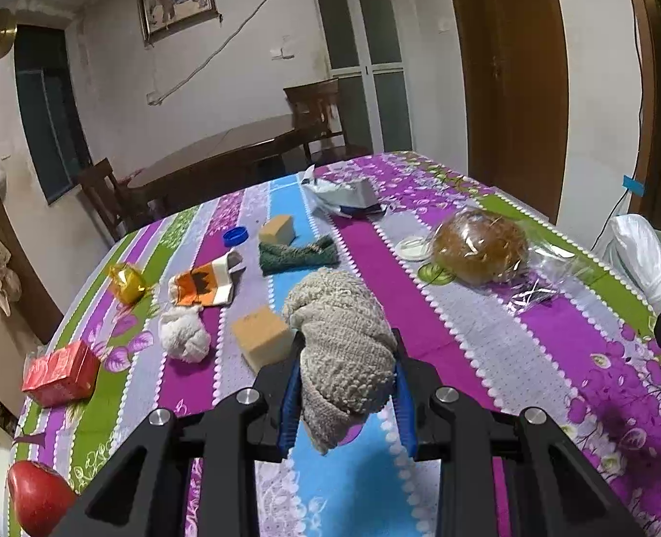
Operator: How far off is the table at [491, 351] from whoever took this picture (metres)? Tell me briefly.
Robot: 0.19 m, roughly.
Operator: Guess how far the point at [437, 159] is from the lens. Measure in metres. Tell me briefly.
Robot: Around 2.40 m.
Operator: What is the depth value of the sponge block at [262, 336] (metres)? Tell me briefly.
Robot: Close to 0.21 m.
